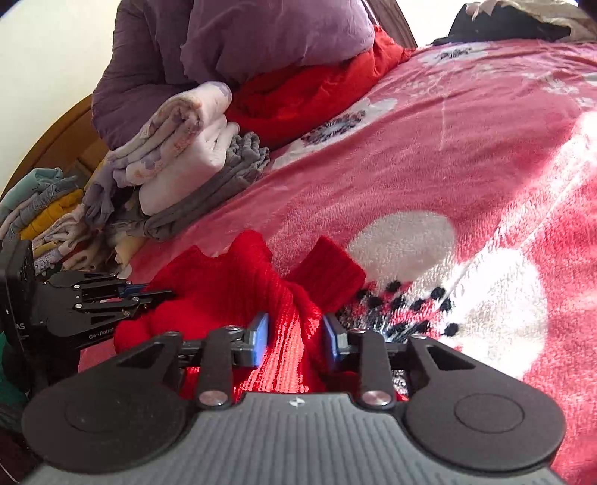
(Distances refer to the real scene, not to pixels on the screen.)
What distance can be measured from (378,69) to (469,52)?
24.2cm

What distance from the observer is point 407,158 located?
10.26 inches

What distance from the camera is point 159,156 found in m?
0.37

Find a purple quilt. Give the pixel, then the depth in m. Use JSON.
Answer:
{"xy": [261, 33], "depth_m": 0.382}

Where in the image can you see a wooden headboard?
[67, 137]

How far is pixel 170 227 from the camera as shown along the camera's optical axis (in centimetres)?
46.5

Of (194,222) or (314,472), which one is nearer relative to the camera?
(314,472)

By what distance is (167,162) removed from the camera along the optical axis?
0.39m

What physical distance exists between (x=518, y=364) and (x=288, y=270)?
195mm

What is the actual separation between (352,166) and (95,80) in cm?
150.2

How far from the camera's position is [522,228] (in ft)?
0.46

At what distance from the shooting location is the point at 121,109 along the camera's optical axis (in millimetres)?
566

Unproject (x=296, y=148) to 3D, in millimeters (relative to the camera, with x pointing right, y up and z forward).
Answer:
(2, 179, 458)

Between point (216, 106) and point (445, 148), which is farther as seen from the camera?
point (216, 106)

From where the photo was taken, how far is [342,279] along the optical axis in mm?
186

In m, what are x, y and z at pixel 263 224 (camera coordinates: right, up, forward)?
(-0.036, 0.031, 0.319)

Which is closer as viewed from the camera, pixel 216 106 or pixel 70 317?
pixel 70 317

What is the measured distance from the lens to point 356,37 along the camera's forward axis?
45.7 cm

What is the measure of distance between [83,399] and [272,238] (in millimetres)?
252
